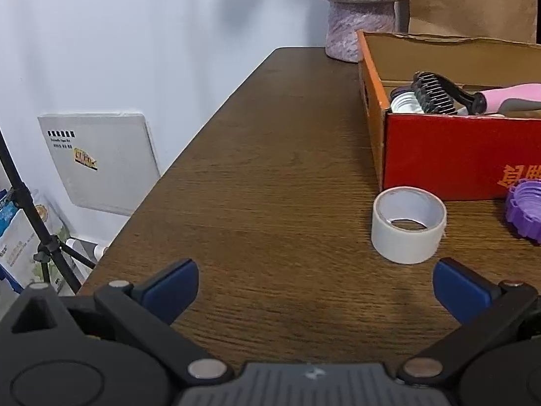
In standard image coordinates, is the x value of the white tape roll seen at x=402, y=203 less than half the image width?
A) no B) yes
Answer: A
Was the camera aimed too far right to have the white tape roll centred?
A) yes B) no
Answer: B
